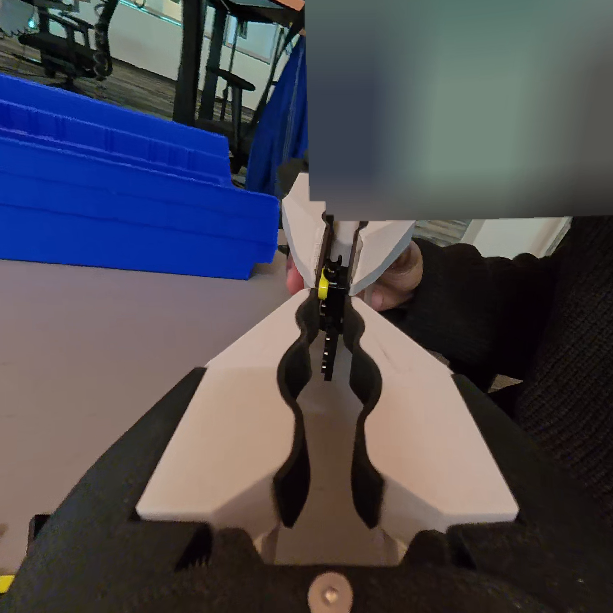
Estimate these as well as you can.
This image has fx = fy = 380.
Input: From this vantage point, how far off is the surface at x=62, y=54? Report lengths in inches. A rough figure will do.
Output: 113 in
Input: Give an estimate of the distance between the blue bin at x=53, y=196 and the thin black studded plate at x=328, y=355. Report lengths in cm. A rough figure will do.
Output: 28 cm
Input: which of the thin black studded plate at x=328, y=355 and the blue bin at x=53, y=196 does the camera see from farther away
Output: The blue bin
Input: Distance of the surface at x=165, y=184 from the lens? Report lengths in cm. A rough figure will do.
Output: 34 cm
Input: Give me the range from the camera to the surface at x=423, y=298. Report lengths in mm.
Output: 341 mm
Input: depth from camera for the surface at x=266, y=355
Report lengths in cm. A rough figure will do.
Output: 10 cm
